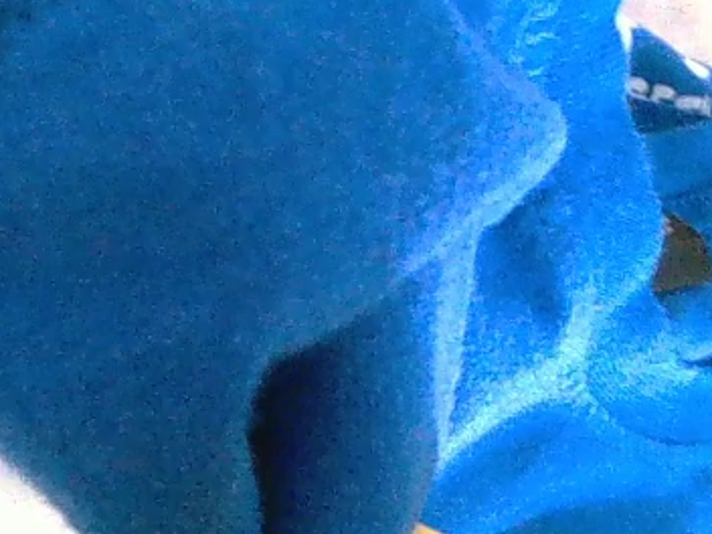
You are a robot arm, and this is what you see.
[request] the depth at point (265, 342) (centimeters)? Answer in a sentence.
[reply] Point (265, 342) has a depth from the camera of 6.1 centimetres.
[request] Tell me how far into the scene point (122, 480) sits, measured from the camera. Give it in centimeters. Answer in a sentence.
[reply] The camera is separated from point (122, 480) by 5.9 centimetres.
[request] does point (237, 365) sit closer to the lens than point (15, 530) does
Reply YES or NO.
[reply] YES
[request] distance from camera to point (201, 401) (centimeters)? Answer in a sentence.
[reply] Point (201, 401) appears at a camera distance of 6.0 centimetres.
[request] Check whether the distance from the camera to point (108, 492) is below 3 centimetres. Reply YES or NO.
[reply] NO
